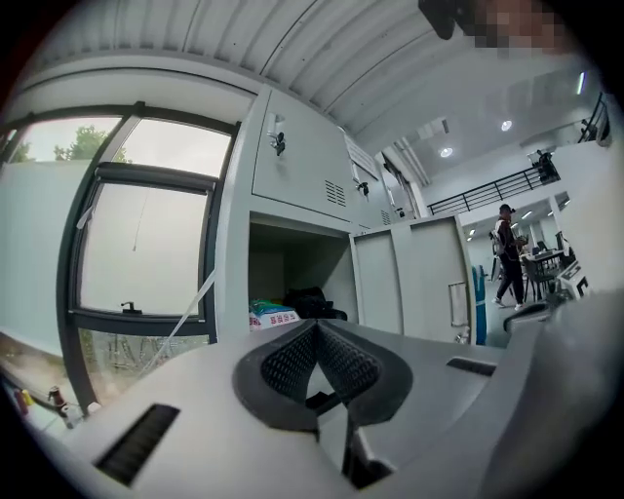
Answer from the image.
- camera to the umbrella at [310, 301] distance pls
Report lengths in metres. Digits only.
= 0.361
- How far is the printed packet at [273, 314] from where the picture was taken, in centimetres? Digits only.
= 24.7
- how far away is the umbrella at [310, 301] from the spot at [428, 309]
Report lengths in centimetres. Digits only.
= 27.3
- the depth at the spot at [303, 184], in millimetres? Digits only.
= 292
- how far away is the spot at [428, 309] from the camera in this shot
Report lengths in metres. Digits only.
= 0.252
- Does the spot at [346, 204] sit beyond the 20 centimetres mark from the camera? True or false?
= true
